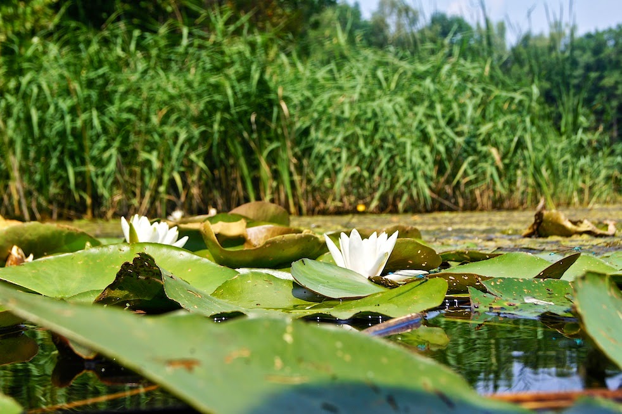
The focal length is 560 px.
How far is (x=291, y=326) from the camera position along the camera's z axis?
341 mm

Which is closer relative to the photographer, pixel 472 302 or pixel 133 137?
pixel 472 302

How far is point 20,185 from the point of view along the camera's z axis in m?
2.99

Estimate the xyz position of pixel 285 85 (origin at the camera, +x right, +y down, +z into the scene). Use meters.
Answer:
(-0.16, -0.77, 3.54)

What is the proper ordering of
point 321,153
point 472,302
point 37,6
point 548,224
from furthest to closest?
point 37,6 > point 321,153 > point 548,224 > point 472,302

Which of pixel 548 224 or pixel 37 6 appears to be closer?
pixel 548 224

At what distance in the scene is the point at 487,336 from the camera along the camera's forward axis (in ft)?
2.12

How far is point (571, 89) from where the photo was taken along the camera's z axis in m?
3.74

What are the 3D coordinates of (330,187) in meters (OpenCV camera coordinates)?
(0.13, -0.12, 3.59)

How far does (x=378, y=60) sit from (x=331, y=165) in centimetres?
93

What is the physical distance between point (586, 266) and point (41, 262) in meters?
0.91

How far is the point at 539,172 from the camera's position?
3.38 meters

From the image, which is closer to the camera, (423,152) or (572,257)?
(572,257)

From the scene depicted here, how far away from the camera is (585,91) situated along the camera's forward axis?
3.63m

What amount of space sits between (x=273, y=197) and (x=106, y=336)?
10.8ft

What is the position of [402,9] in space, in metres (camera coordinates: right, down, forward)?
(0.74, -1.59, 4.47)

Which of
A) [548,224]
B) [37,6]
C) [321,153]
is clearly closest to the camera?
[548,224]

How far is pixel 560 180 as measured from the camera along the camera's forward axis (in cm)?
370

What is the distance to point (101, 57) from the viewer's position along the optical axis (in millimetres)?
3512

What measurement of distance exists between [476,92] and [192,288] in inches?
133

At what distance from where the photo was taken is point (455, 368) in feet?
1.66

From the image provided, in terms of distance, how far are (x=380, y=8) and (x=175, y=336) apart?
21474 millimetres

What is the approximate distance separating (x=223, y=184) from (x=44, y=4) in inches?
174
